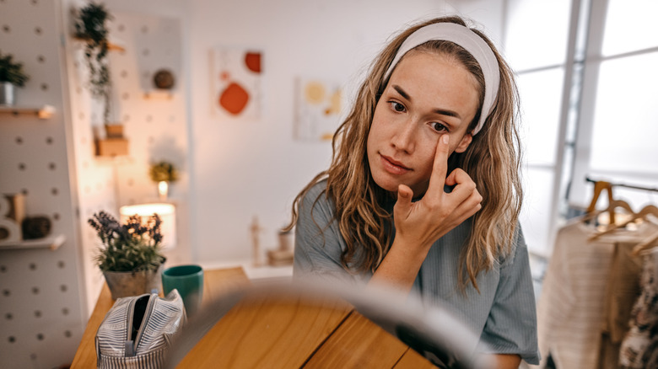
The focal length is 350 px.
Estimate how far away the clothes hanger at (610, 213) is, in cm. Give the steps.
Opposite edges: (583, 222), (627, 202)
Real size ≈ 17.3 cm
Apparent size = sqrt((627 - 583)^2 + (222 - 202)^2) = 48 px
Distance from the camera = focal length * real size / apparent size = 350 * 17.3 / 48 = 126.1 cm
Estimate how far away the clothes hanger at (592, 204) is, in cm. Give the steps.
Opposite edges: (609, 182), (609, 224)
Real size ≈ 15.5 cm
Apparent size = 224 - 182 = 42 px
Distance from the camera = focal length * real size / apparent size = 350 * 15.5 / 42 = 129.2 cm
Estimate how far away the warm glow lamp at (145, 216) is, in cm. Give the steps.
Opposite edges: (119, 219), (176, 219)
Real size ≈ 25.7 cm
Apparent size = 176 - 119 = 57 px
Distance from the camera = focal length * real size / apparent size = 350 * 25.7 / 57 = 157.8 cm
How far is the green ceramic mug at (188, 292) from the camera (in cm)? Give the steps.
Opposite edges: (188, 264), (188, 317)
Real size ≈ 10.9 cm
Apparent size = 317 - 264 = 53 px
Distance from the camera = focal length * real size / apparent size = 350 * 10.9 / 53 = 72.0 cm
